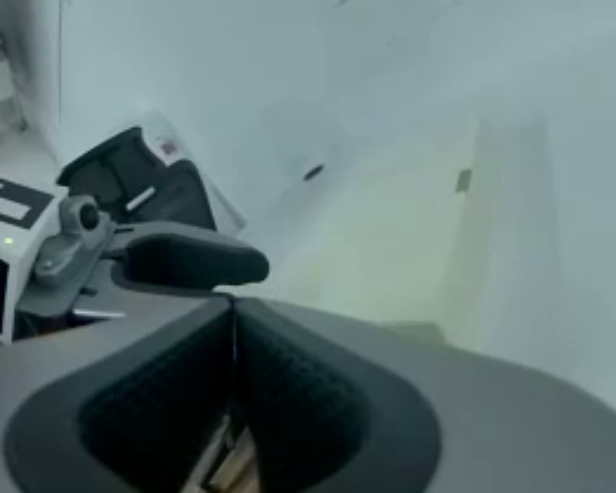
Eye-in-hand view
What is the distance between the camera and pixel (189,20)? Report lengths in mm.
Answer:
Roughly 922 mm
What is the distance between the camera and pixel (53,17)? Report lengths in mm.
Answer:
Roughly 1497 mm
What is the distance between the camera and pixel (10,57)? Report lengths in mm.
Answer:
Roughly 2731 mm
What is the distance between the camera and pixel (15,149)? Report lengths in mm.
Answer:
Roughly 4270 mm
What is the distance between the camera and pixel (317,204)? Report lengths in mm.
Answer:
Roughly 757 mm
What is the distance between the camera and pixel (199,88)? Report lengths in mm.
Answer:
Roughly 1160 mm
